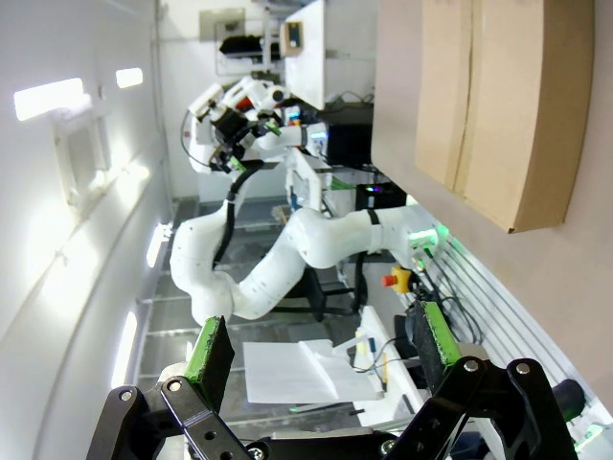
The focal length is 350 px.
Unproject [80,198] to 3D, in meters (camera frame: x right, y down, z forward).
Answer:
(-2.190, -0.355, 2.804)

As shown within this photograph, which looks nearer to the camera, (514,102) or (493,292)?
(514,102)

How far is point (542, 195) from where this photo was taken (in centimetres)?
33.6

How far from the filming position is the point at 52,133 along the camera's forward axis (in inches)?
89.38

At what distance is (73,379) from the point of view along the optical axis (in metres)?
2.159

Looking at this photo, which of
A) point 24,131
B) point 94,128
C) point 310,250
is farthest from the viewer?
point 94,128

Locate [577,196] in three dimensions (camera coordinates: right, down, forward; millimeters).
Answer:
(322, -47, 334)

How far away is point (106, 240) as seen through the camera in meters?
3.389

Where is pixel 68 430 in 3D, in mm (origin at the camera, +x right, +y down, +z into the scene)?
(-1802, 1444, 1845)

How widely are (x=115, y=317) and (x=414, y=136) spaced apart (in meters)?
3.674

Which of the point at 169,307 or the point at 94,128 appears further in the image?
the point at 169,307

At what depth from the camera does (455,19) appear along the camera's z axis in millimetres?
380

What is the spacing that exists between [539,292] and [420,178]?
381 millimetres

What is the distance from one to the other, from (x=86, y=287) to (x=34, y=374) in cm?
120.7

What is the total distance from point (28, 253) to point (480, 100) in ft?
8.782

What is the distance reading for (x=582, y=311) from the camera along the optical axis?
0.325 metres

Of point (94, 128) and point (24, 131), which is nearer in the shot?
point (24, 131)

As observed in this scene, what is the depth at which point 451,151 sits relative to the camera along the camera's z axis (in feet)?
1.471

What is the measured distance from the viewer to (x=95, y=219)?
3142mm

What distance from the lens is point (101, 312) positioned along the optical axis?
2993 mm

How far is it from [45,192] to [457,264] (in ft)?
9.363

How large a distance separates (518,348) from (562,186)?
362mm

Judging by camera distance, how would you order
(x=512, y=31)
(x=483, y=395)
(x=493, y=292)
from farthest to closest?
(x=493, y=292) > (x=512, y=31) > (x=483, y=395)
